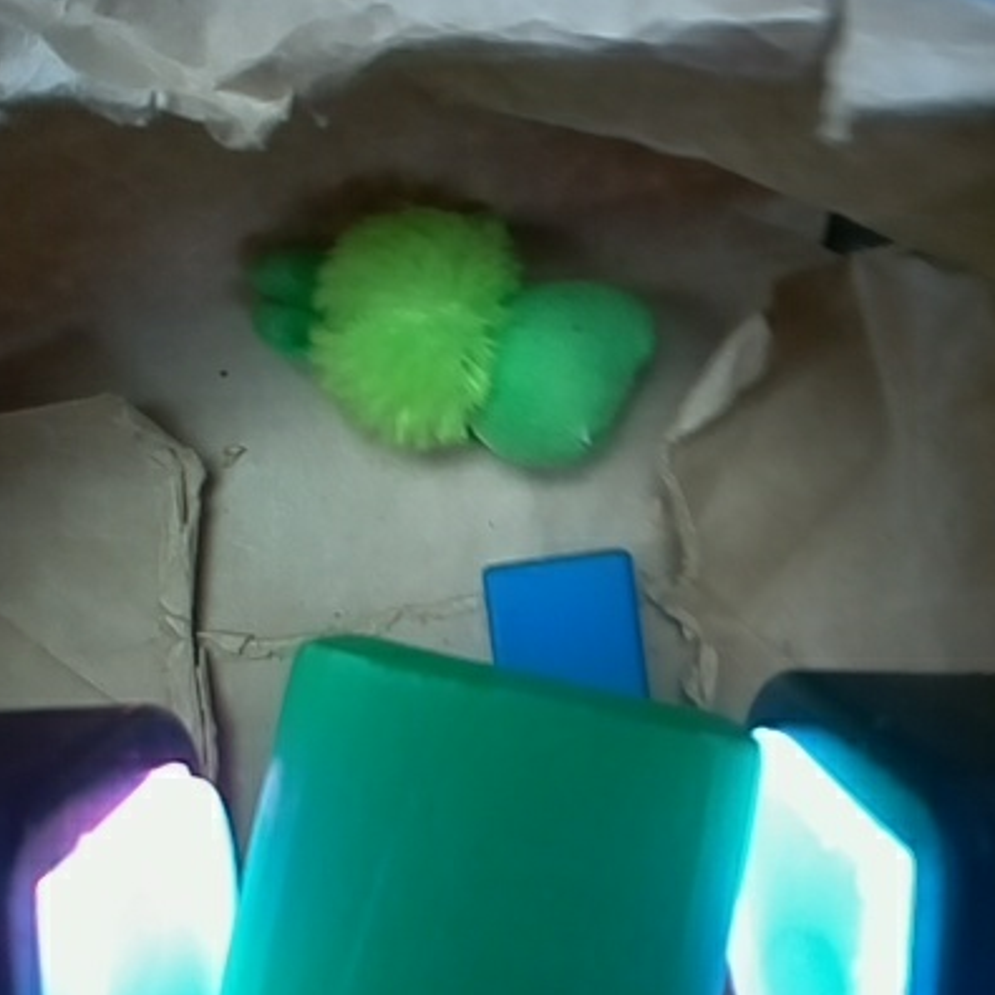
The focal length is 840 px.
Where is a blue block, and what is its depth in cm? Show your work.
Location: (565, 613)
Opposite edges: (492, 637), (639, 622)
Size in pixels = √((639 - 492)² + (637 - 622)²) = 148 px
Real size ≈ 2.9 cm
Depth = focal length × real size / size in pixels = 840 × 2.9 / 148 = 16.5 cm
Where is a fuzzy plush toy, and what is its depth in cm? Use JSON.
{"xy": [419, 328], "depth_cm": 14.8}
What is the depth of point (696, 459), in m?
0.170
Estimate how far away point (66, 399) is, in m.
0.175
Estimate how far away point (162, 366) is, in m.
0.176
